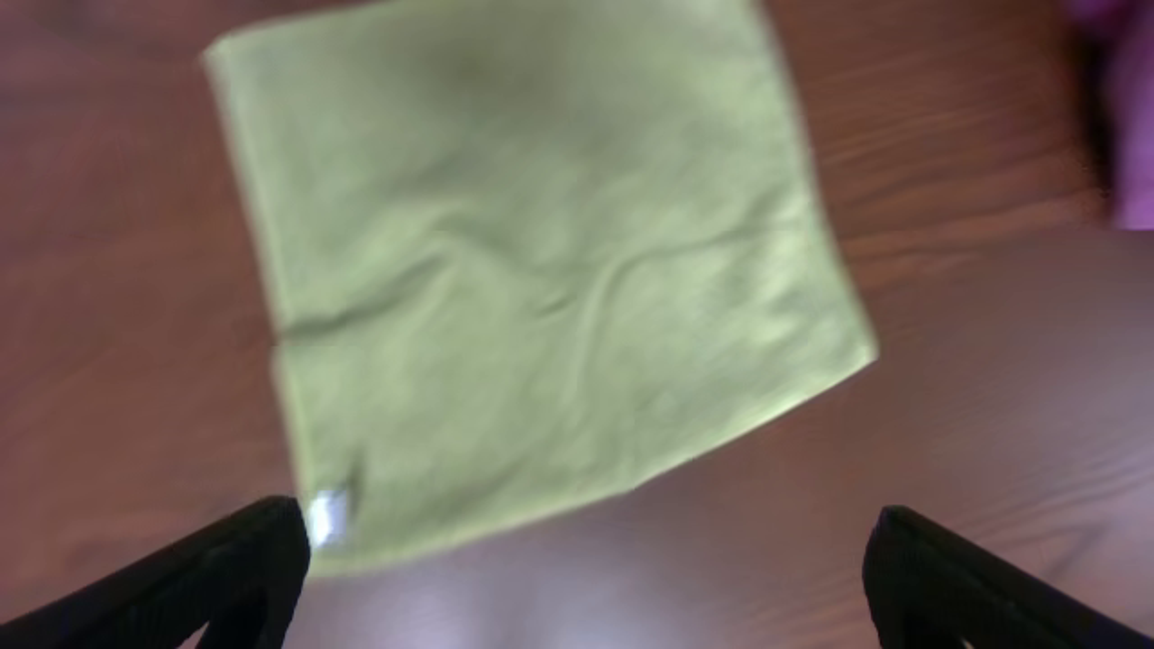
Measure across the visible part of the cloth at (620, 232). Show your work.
Real span ≈ 29.7 cm
Opposite edges: (270, 306), (812, 193)
Span in pixels = √((812 - 270)² + (306 - 193)²) = 554 px
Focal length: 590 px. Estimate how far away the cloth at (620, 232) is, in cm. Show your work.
Distance = focal length × real span / span in pixels = 590 × 29.7 / 554 = 31.6 cm
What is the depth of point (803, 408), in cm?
32.9
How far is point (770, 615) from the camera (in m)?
0.323
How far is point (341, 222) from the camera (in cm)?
29.6
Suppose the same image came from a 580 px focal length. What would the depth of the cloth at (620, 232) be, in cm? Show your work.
Distance = focal length × real span / span in pixels = 580 × 29.7 / 554 = 31.1 cm
